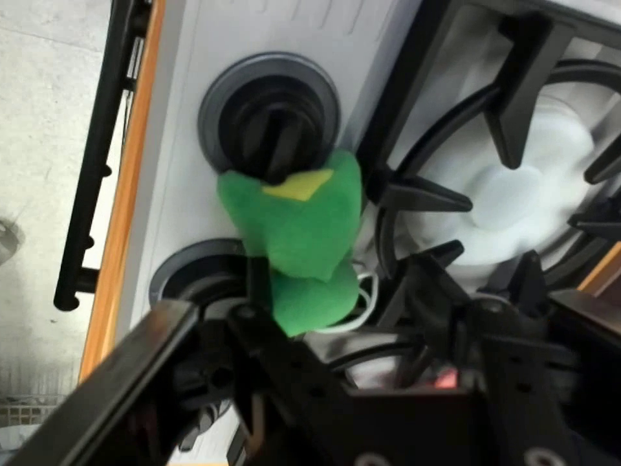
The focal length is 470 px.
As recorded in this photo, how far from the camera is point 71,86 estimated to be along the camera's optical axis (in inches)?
27.61

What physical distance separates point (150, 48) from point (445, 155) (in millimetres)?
109

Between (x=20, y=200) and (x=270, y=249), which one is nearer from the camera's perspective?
(x=270, y=249)

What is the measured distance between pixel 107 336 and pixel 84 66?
61.5cm

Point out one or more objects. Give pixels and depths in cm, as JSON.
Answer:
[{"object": "green plush toy", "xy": [303, 239], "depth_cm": 14.7}]

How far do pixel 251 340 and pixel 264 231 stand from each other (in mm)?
49

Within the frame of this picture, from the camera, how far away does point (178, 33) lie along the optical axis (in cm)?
13.6

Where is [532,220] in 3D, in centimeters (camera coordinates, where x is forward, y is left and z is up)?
(20.7, -9.2, 0.5)

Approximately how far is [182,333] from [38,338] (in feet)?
3.51

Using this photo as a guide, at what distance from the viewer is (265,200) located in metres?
0.15

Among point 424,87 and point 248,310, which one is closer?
point 248,310

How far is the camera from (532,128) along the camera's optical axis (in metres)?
0.18

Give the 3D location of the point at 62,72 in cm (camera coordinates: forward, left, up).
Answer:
(68.7, 37.4, 24.3)

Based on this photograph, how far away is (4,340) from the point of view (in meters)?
0.97

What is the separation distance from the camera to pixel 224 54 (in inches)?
5.60

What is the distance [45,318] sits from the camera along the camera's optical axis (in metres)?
0.96

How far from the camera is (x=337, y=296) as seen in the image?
162 millimetres

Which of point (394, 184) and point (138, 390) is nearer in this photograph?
point (138, 390)
